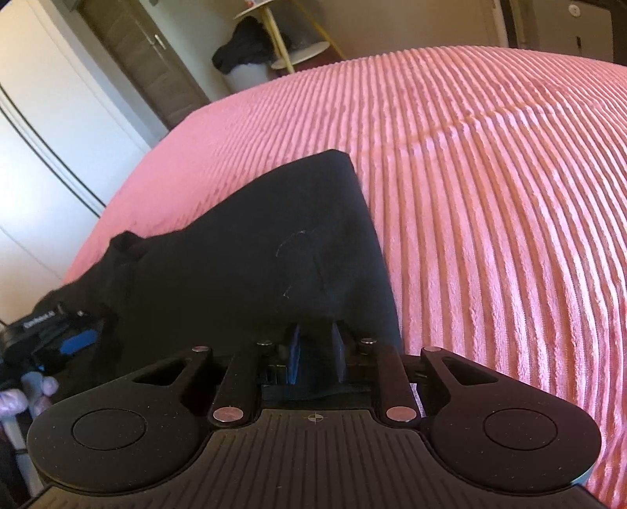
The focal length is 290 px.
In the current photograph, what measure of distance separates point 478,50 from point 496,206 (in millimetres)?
361

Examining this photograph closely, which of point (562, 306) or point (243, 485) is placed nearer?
point (243, 485)

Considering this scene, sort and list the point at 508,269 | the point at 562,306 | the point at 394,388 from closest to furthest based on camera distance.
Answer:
the point at 394,388
the point at 562,306
the point at 508,269

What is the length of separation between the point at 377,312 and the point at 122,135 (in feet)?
5.418

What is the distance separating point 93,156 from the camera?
1097 mm

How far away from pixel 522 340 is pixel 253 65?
198.6cm

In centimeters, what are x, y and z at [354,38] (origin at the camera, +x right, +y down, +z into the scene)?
(24.0, -141.9, 145.7)

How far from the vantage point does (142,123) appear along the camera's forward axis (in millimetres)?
1297

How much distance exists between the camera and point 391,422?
0.056 meters

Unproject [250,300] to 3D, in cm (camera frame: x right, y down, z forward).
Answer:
(-4.4, 2.5, 19.0)

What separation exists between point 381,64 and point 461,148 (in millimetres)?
289

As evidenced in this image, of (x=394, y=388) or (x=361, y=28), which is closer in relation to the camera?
(x=394, y=388)

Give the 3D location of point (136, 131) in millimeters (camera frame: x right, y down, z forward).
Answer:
(-981, -715, 1272)

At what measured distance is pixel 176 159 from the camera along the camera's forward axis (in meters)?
0.539

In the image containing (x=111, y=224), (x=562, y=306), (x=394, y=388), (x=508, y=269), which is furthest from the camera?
(x=111, y=224)

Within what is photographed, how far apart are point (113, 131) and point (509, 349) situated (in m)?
1.720

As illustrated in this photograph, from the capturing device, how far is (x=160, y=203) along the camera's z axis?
44.5 centimetres

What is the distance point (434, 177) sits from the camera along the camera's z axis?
22.8 centimetres

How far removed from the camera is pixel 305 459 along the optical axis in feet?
0.150

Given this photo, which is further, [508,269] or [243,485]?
[508,269]

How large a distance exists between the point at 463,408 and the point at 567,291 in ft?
0.479

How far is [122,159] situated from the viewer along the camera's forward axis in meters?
1.237

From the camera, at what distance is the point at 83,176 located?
3.516 feet
